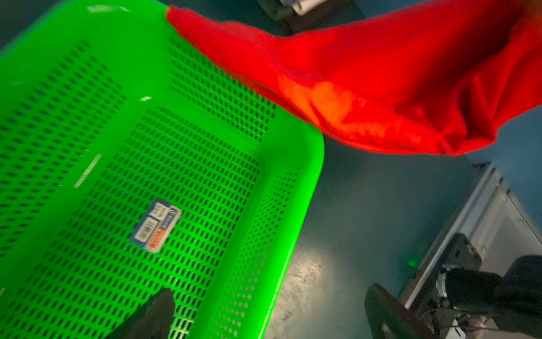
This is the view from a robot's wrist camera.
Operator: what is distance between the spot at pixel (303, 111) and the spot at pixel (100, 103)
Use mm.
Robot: 227
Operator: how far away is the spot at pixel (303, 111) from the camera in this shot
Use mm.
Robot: 173
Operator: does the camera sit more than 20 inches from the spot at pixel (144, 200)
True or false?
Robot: False
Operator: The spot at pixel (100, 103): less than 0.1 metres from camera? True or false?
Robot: False
